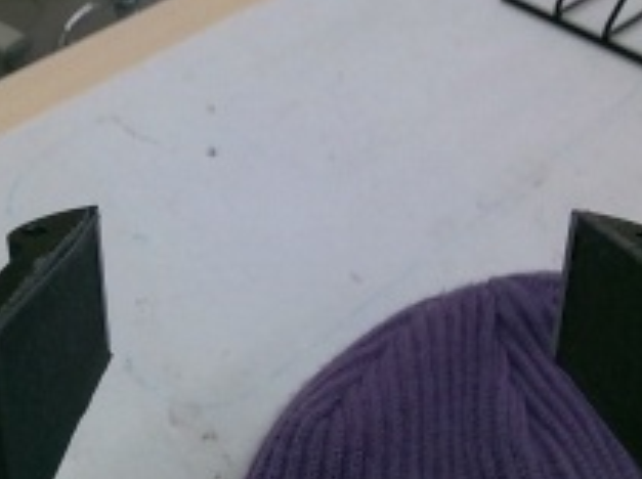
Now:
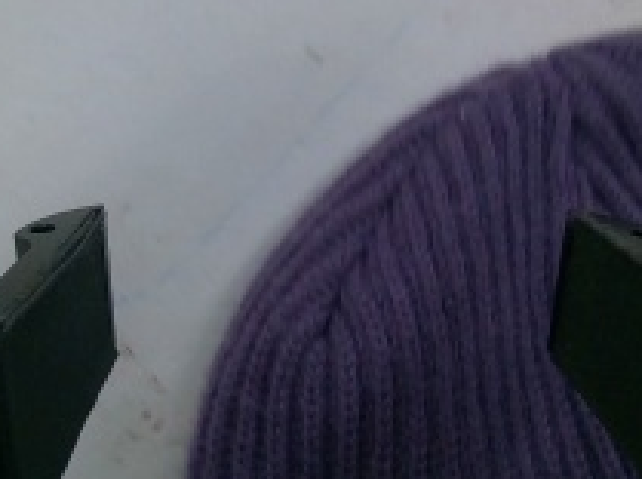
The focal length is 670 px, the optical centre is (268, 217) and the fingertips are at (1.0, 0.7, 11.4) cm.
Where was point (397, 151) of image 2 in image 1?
[389, 326]
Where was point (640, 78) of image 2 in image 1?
[540, 296]
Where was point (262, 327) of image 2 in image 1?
[294, 412]
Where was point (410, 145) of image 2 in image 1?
[397, 323]
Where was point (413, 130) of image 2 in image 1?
[401, 316]
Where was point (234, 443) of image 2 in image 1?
[267, 475]
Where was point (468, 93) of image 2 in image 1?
[436, 298]
